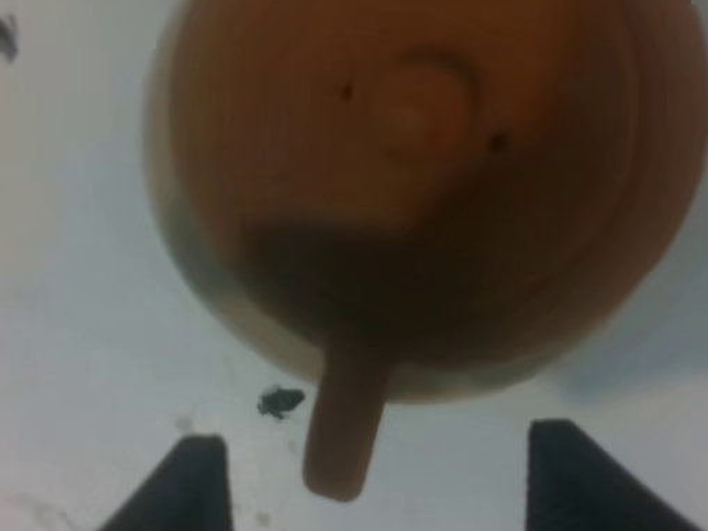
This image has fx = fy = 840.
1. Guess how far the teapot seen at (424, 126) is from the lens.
11.3 cm, roughly.
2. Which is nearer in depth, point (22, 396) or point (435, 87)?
Point (435, 87) is closer to the camera.
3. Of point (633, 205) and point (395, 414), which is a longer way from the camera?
The more distant is point (395, 414).
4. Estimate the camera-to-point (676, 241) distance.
18.2 cm or so.
